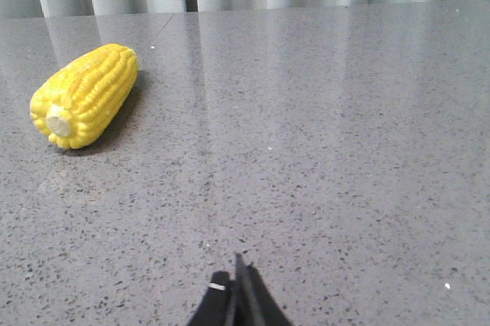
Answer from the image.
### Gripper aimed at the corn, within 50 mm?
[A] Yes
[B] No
B

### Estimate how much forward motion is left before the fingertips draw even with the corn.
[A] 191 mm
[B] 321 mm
A

